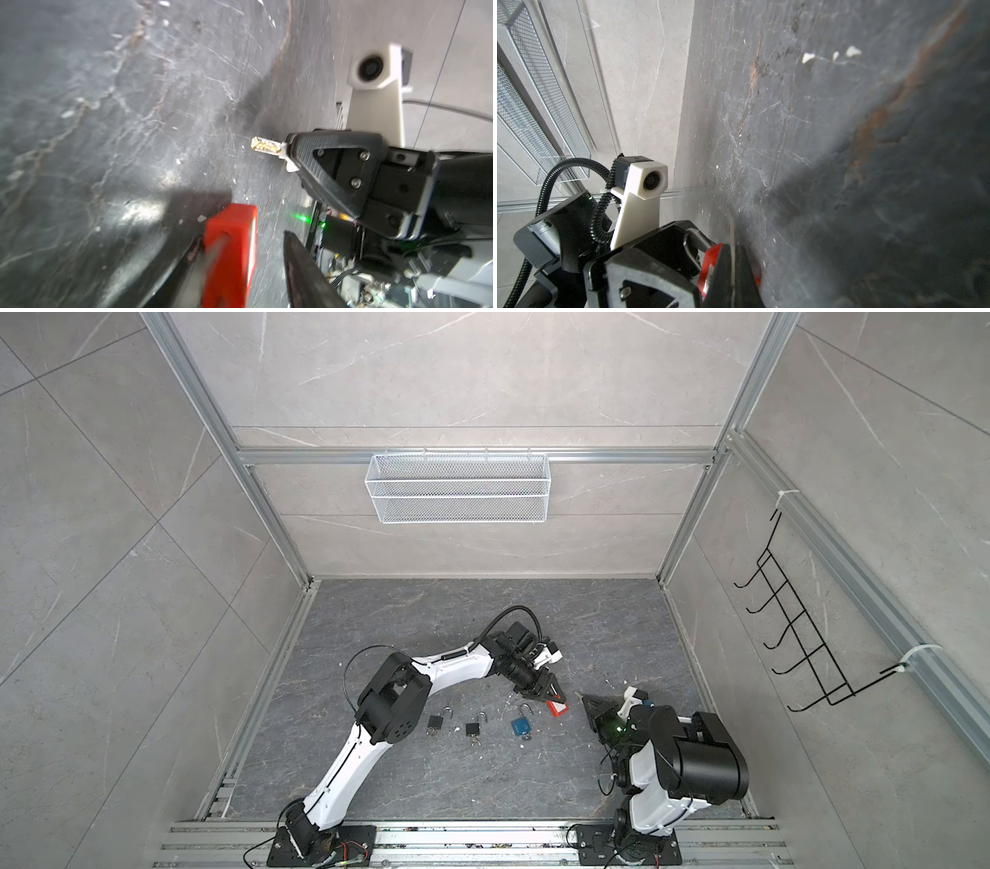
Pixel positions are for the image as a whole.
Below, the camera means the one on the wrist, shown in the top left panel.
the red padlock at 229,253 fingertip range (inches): 0.4
